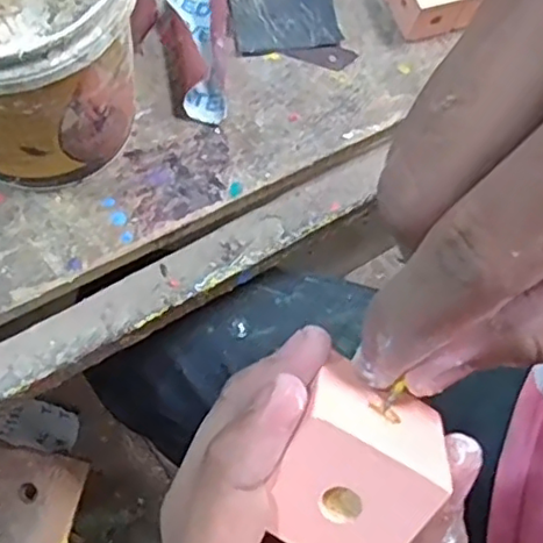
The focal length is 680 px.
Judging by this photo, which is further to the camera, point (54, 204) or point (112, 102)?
point (54, 204)

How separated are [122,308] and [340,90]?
7.58 inches

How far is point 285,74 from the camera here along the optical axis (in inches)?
17.13

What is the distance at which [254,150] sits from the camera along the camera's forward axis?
41.5 cm

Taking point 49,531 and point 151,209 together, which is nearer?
point 151,209

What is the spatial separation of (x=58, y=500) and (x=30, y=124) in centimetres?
40.4

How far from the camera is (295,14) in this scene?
1.482ft

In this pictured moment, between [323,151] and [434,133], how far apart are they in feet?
0.971

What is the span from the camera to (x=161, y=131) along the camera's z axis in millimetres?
412

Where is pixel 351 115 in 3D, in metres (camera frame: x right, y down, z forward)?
(0.049, -0.096, 0.432)

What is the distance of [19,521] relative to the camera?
23.50 inches

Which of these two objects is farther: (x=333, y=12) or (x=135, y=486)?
(x=135, y=486)

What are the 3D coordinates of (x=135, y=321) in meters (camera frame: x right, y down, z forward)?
(-0.079, 0.029, 0.389)

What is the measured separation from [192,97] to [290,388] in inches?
12.68

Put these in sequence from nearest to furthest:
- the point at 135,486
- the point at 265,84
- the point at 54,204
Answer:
the point at 54,204
the point at 265,84
the point at 135,486

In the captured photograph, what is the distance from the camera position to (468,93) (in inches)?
4.88

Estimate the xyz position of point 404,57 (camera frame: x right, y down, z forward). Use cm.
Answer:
(8.4, -13.7, 45.0)

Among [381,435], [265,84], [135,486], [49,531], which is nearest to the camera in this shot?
[381,435]

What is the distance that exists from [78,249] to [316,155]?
153 millimetres

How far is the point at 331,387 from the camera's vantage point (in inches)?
5.51

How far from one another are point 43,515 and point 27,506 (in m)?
0.017

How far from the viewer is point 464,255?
0.117 meters

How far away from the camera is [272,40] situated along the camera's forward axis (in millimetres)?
442
